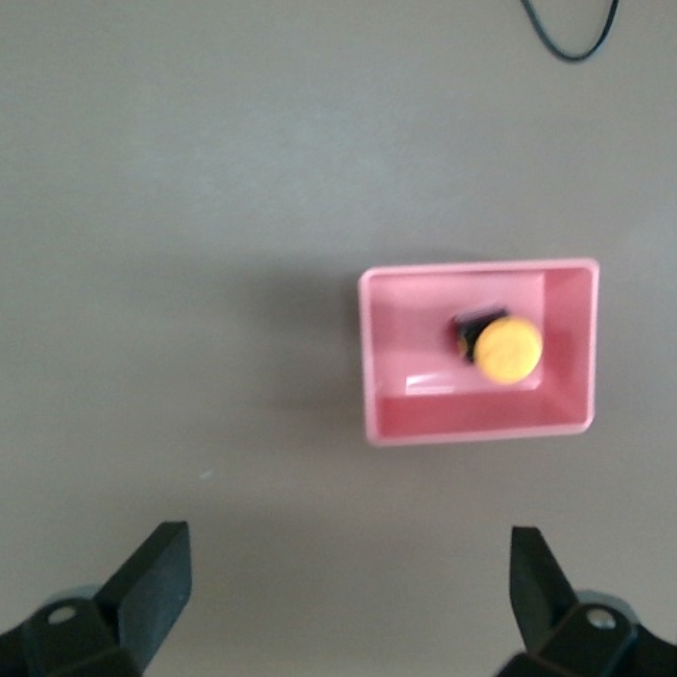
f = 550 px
If this photo were cropped to just its left half, would most of the pink bin at pixel (480,422) survive the crop?
Answer:
no
Pushing it away from the image centre, which direction does the pink bin at pixel (480,422) go: right or left?
Answer:
right
To tow the yellow button at pixel (509,350) toward the nearer side edge of the picture, do you pull it left?
Answer:
no
To spot the yellow button at pixel (509,350) near the end of an edge-to-edge sweep of the photo, should the sweep begin at the right or left edge?
Answer:
left
